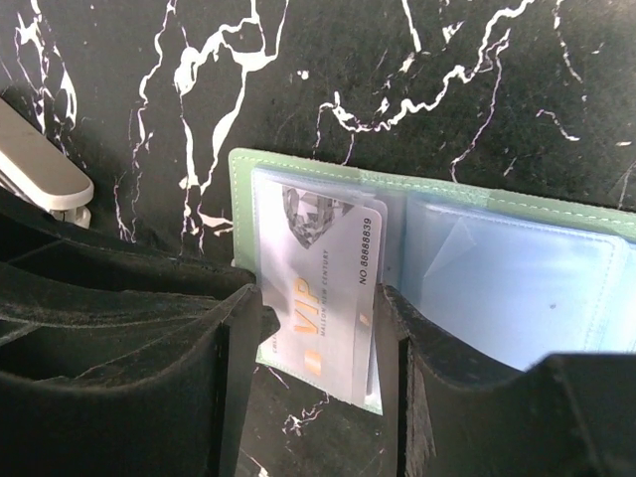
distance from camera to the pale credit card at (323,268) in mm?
165 millimetres

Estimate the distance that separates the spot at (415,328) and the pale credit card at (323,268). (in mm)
71 millimetres

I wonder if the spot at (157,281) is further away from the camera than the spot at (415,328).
Yes

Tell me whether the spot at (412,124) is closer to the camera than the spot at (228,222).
Yes

